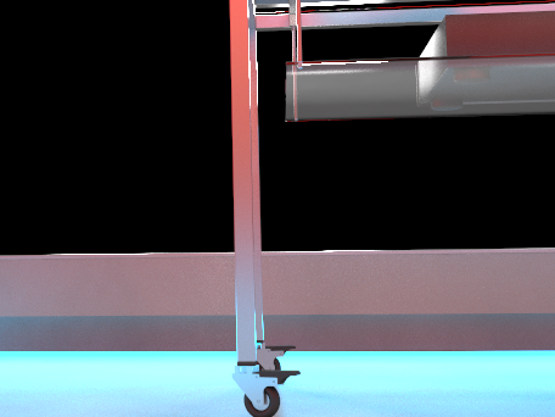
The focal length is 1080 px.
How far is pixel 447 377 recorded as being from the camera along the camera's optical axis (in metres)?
2.09

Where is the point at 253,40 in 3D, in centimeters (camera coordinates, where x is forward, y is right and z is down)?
(201, -4, -31)

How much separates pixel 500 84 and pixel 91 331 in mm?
1535

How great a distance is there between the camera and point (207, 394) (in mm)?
1774

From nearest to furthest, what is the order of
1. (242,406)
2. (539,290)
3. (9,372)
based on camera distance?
(242,406) → (9,372) → (539,290)

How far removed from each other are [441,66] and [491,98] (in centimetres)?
31

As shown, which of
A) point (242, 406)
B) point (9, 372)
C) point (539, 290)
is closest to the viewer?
point (242, 406)

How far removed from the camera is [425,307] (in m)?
2.68

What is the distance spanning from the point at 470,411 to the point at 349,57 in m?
2.11

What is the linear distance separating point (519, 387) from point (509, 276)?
0.80m

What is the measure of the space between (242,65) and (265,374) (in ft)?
1.37

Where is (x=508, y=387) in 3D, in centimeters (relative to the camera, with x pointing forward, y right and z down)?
(191, 38, 30)

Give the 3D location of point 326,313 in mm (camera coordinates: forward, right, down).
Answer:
(2676, 116, 254)

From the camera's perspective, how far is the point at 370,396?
1744 mm

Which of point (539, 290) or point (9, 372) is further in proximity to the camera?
point (539, 290)

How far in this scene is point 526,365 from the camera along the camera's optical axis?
2391 millimetres

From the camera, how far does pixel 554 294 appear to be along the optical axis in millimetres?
2679

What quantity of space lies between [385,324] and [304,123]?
0.88m

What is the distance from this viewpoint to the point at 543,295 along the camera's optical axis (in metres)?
2.68

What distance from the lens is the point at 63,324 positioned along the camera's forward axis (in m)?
2.88

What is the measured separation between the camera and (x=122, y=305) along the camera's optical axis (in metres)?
2.68

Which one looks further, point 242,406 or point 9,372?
point 9,372
